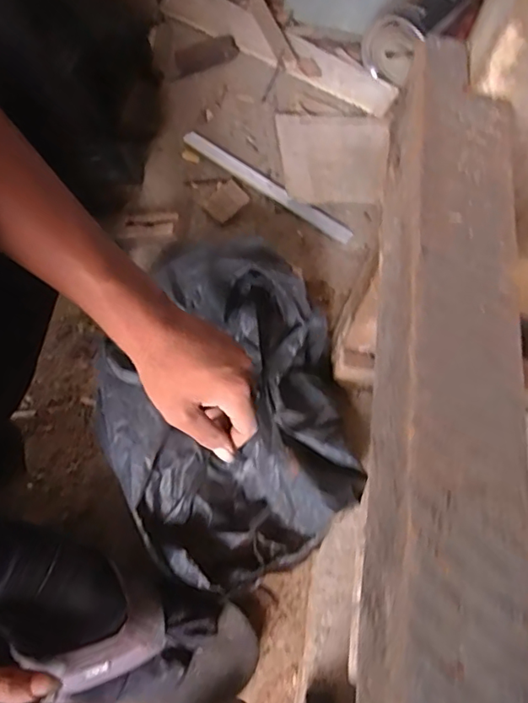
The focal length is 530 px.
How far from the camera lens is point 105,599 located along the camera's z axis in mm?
428

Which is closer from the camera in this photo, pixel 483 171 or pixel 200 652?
pixel 483 171

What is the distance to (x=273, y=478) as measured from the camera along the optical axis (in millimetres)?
466

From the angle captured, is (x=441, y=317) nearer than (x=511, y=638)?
No

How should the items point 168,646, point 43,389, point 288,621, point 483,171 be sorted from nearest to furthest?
point 483,171
point 168,646
point 288,621
point 43,389

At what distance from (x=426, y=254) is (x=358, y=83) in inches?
24.84

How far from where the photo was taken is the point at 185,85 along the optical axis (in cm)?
70.2

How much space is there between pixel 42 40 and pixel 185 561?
588mm

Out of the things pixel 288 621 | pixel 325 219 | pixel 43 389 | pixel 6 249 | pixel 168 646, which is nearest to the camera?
pixel 6 249

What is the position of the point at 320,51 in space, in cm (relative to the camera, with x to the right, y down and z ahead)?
(7.7, -41.4, 73.5)

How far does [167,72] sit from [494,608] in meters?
0.745

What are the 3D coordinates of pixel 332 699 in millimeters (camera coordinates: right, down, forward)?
(56, 281, 431)

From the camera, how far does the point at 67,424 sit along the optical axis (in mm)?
562

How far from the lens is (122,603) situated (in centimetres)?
42.9

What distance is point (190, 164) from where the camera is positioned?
66.2 centimetres

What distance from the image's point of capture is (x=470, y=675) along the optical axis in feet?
0.478

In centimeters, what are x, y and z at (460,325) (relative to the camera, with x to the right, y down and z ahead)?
(6.6, -0.9, 18.0)

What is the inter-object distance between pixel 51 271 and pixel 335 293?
0.347 m

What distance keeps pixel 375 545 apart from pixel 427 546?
39 mm

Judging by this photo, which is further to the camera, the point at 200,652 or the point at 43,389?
the point at 43,389

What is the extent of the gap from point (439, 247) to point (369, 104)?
1.997 feet

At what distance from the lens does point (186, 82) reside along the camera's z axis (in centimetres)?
70.6

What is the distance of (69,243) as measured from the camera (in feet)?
1.148
